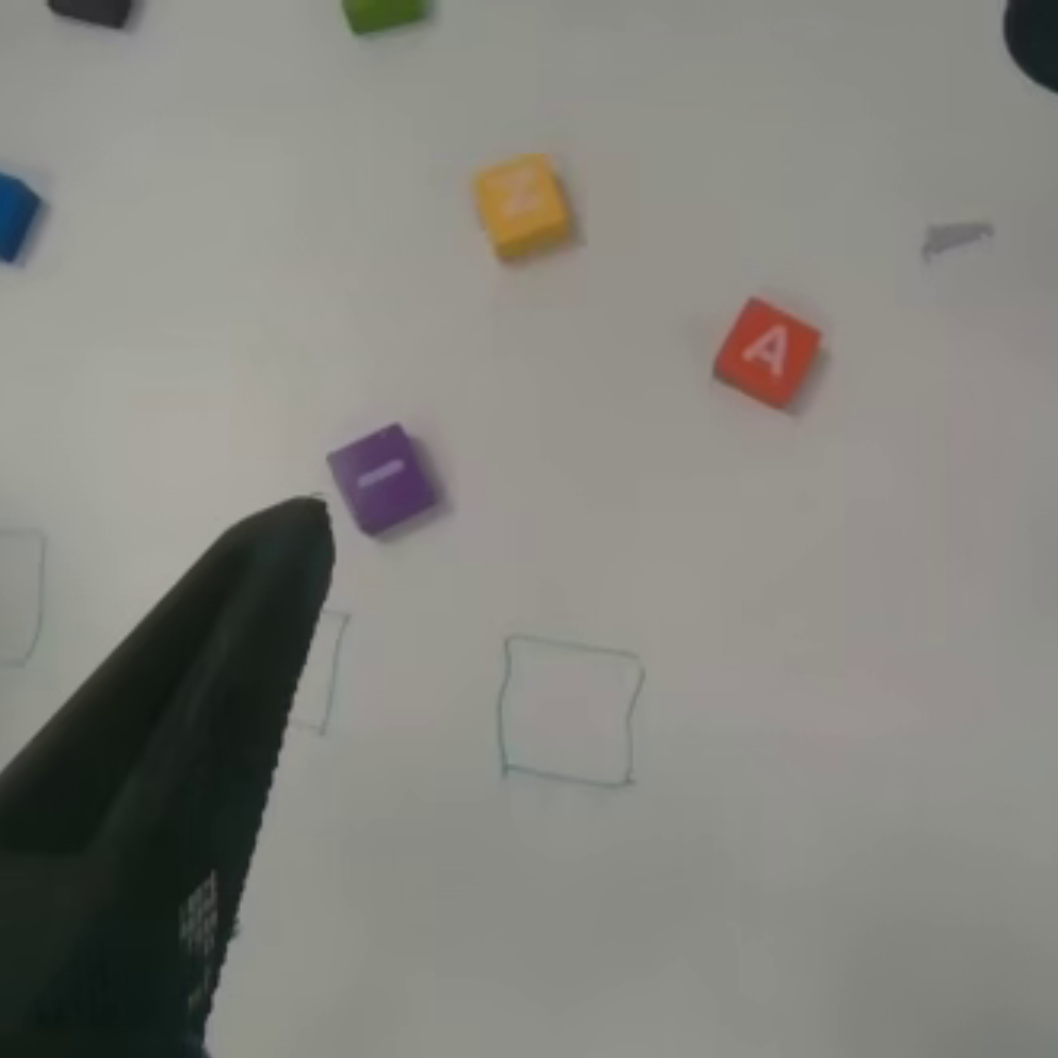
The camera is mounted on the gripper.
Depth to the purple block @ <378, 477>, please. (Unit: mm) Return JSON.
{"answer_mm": 371}
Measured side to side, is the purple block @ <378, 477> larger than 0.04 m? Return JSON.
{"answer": false}
